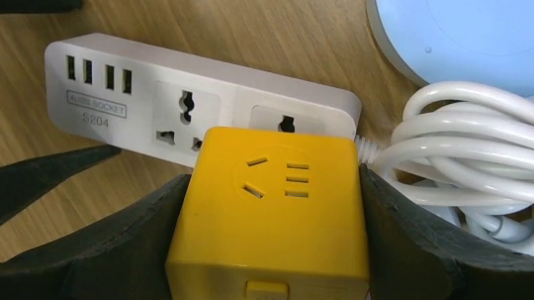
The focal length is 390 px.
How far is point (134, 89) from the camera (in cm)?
19.1
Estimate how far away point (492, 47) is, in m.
0.157
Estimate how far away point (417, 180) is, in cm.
20.5
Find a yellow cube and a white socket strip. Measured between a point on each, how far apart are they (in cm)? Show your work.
Yellow cube: at (268, 261), depth ≈ 11.0 cm
White socket strip: at (149, 100), depth ≈ 19.1 cm
Offset in the image plane ≈ 8.1 cm
Depth offset = 19.1 − 11.0 = 8.1 cm
Straight-line distance = √(offset in the image plane² + depth offset²) = √(8.1² + 8.1²) = 11.5 cm
